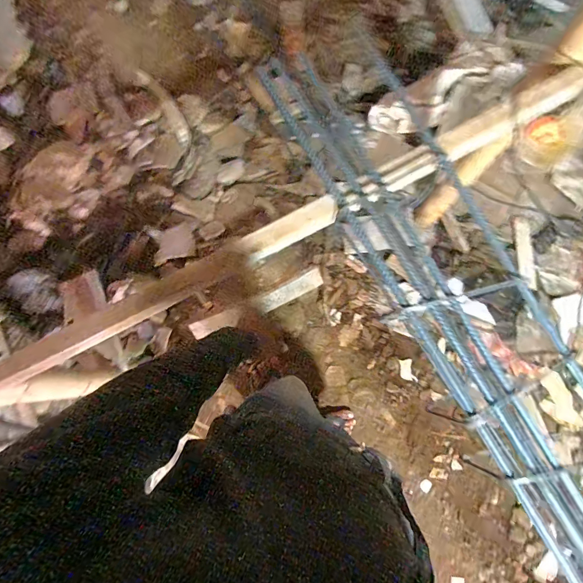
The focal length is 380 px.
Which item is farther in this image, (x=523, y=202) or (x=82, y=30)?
(x=82, y=30)

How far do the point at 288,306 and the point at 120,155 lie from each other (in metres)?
0.92

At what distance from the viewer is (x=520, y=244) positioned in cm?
136.5

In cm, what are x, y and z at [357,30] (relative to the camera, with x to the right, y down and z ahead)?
(30.6, -121.4, 177.2)

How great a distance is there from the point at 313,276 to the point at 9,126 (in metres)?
1.49

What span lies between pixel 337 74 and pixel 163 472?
5.785ft

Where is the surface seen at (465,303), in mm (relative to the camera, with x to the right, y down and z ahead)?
(629, 43, 1383)

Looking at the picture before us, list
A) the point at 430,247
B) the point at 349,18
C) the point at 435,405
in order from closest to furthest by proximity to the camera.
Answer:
1. the point at 435,405
2. the point at 430,247
3. the point at 349,18

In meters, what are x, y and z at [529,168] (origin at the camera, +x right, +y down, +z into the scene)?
(0.852, -0.438, 1.365)

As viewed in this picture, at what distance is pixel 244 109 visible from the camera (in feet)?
5.51

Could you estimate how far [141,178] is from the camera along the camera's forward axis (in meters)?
1.57

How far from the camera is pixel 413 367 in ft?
4.51

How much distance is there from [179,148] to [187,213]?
0.933 ft

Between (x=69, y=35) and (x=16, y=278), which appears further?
(x=69, y=35)

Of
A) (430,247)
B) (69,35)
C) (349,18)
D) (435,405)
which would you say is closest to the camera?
(435,405)

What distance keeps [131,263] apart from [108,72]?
2.788 ft

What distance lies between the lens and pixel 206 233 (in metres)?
1.54

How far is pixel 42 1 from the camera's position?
1615 millimetres

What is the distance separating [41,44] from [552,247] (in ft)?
7.01

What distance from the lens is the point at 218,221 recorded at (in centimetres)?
155.9

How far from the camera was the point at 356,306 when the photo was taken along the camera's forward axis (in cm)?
146.5

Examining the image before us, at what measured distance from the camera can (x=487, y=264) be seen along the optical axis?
1.36 metres

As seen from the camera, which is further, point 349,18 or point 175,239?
point 349,18
